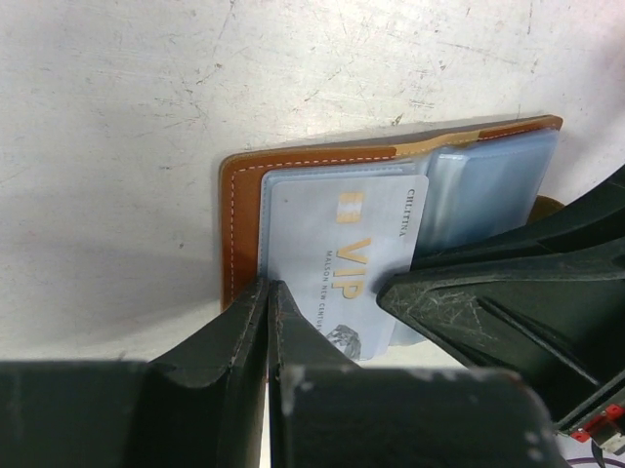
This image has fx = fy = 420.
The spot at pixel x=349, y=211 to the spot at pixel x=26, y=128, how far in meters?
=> 0.096 m.
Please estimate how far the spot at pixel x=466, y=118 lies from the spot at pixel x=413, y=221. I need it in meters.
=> 0.045 m.
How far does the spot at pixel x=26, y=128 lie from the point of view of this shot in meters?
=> 0.090 m.
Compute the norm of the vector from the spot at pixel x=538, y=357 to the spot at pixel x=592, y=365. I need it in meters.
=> 0.017 m.
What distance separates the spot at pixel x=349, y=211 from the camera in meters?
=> 0.146 m.
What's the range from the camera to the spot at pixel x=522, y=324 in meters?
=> 0.159 m.
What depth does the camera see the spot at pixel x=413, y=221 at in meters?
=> 0.161 m.
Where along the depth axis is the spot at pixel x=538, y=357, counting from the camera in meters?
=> 0.165 m.
